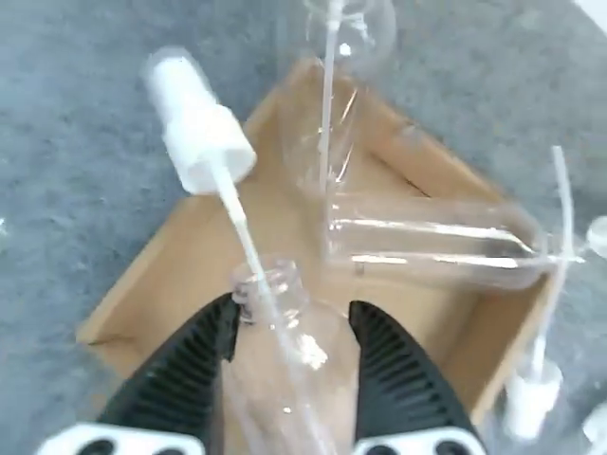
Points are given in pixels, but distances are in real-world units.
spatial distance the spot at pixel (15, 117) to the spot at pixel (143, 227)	3.1 inches.
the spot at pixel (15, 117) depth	7.9 inches.
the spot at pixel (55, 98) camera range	8.0 inches.
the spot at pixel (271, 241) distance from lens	8.3 inches.
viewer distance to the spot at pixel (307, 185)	8.5 inches.
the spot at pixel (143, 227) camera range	8.0 inches.
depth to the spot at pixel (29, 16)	8.1 inches.
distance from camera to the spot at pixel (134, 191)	8.1 inches.
